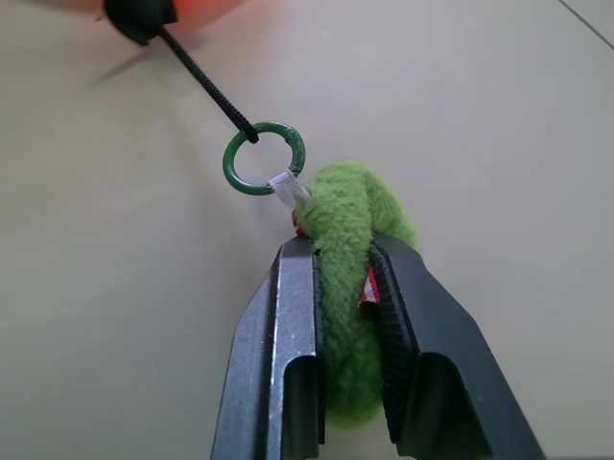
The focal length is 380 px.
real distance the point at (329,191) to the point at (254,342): 4.1cm.
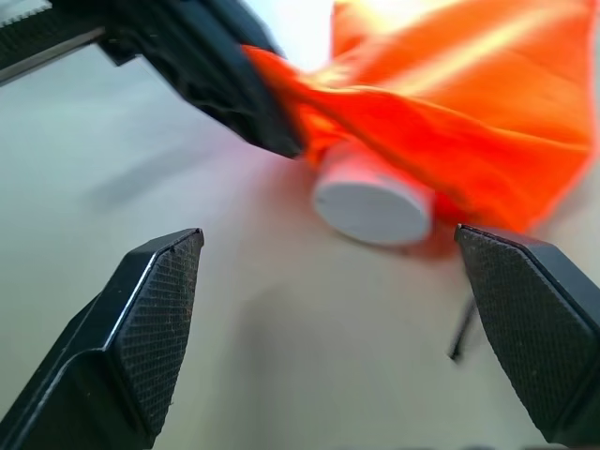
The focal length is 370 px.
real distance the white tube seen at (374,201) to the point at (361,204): 0.5cm.
